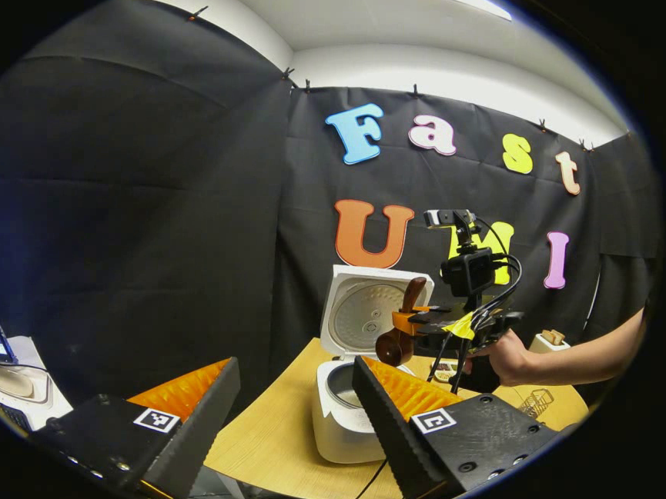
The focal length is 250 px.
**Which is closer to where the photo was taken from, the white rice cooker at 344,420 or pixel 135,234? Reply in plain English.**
The white rice cooker at 344,420, it seems.

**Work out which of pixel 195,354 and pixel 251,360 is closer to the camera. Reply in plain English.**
Going with pixel 195,354.

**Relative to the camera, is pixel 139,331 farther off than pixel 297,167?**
No

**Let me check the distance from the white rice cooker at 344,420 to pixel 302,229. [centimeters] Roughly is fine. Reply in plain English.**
Close to 80 cm.

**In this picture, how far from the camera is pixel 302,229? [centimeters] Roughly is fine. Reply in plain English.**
The depth is 96 cm.

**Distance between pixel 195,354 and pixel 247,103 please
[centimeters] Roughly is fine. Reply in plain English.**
About 104 cm.

